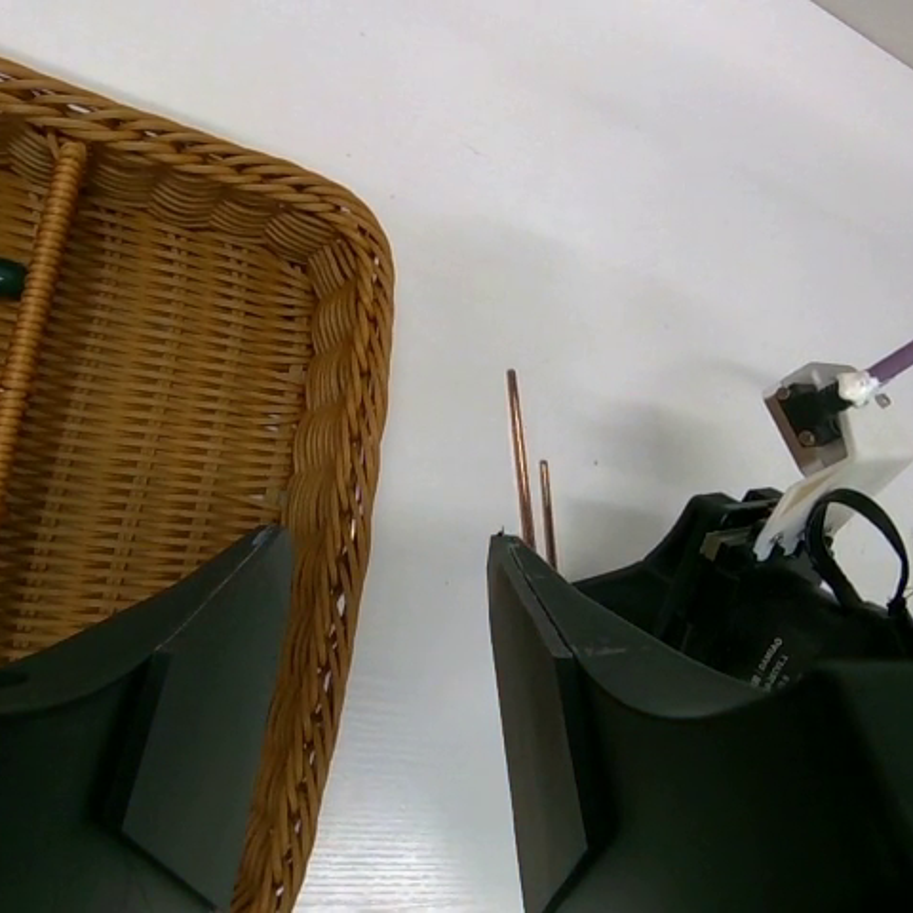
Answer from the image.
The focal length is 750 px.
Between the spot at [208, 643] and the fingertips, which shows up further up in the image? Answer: the fingertips
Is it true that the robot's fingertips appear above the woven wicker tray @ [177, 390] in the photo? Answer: no
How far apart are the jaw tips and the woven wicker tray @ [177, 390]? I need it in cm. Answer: 19.3cm
